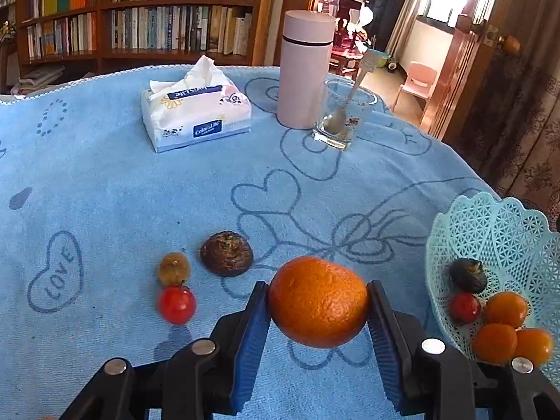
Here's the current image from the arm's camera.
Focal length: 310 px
Operator: Which lies at a shorter distance from the camera: the round orange or the table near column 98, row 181?
A. the table
B. the round orange
Robot: B
Operator: Measure the width of the round orange from the image.
A. 5.9 cm
B. 3.6 cm
C. 2.3 cm
Robot: B
